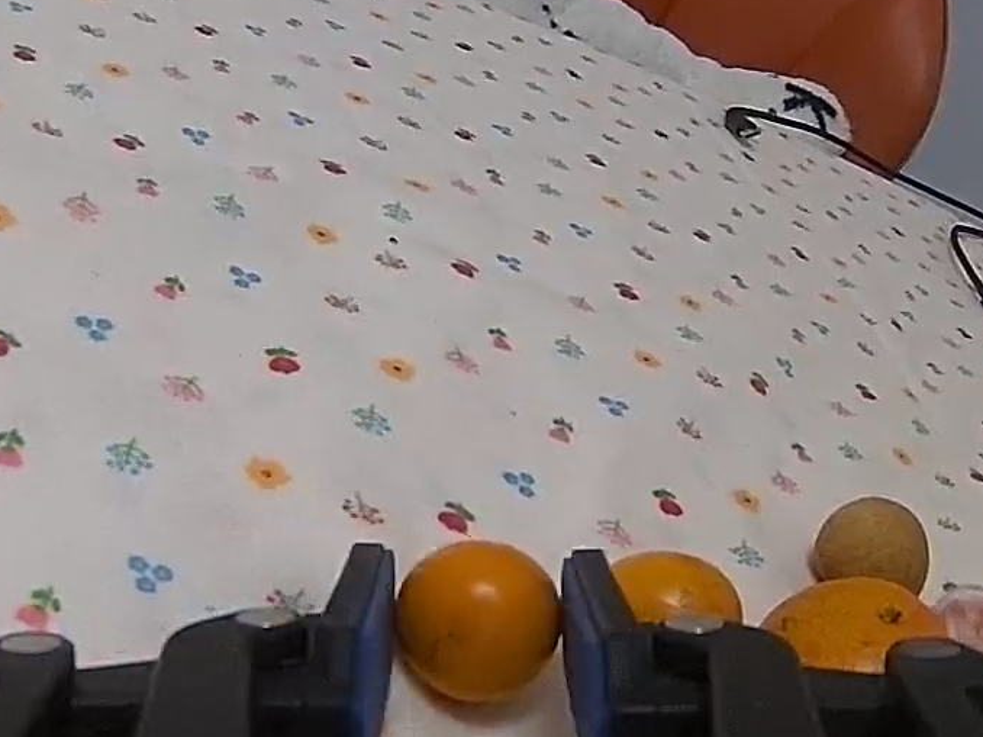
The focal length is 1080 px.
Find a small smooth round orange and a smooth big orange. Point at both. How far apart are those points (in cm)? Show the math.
Small smooth round orange: at (474, 605), depth ≈ 15.2 cm
Smooth big orange: at (837, 624), depth ≈ 16.9 cm
Difference across the image ≈ 6.1 cm
Depth difference = 16.9 - 15.2 = 1.7 cm
Total distance = √(difference across the image² + depth difference²) = √(6.1² + 1.7²) = 6.3 cm
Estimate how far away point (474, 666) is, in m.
0.15
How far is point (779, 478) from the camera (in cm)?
26.0
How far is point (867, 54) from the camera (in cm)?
85.2
